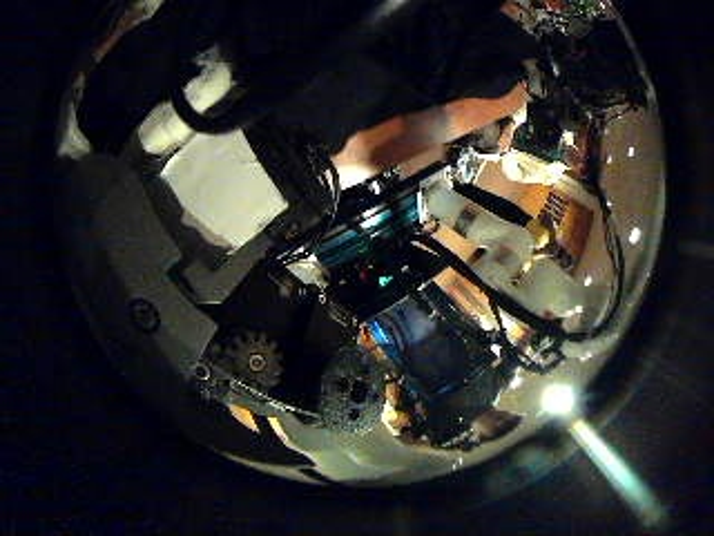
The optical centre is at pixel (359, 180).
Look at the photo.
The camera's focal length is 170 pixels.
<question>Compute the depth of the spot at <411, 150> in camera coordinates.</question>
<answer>approximately 32.7 centimeters</answer>
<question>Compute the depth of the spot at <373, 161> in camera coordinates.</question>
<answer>approximately 30.0 centimeters</answer>
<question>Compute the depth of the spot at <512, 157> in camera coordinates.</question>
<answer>approximately 83.7 centimeters</answer>
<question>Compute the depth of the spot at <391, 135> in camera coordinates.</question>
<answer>approximately 29.2 centimeters</answer>
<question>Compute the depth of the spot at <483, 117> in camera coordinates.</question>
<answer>approximately 39.1 centimeters</answer>
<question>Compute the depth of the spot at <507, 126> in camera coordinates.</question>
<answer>approximately 76.5 centimeters</answer>
